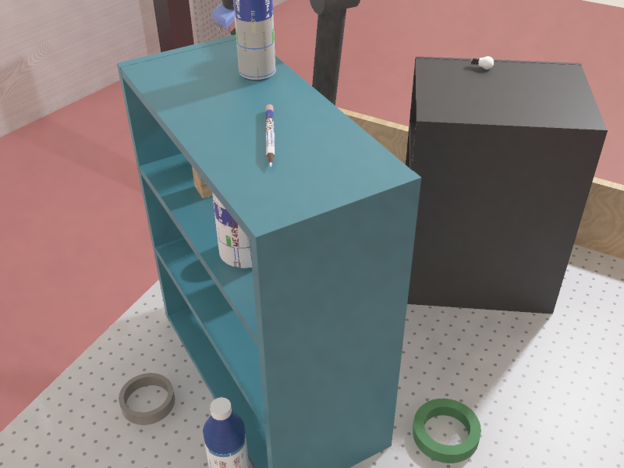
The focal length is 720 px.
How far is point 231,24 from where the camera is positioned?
4.866 feet

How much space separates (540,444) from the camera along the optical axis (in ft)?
3.92

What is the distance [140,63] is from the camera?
1075 millimetres

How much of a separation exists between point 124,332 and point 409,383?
0.55 metres

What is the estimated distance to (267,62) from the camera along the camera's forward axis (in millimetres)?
1014

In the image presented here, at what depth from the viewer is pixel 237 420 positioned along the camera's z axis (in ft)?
3.48

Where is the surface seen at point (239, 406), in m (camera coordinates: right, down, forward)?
(-0.125, 0.296, 1.237)

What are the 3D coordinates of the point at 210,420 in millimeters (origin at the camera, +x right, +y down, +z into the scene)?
(-147, 270, 1049)

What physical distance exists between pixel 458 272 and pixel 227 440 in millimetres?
567

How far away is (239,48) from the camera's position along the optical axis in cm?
100.5

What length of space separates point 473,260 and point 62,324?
6.046 ft

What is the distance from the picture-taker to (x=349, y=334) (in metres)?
0.95

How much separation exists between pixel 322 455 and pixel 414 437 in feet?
0.60

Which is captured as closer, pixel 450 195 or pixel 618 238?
pixel 450 195

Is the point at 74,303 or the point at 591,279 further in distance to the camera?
the point at 74,303

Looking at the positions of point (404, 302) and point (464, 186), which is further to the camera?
point (464, 186)

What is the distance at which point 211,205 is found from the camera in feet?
3.60
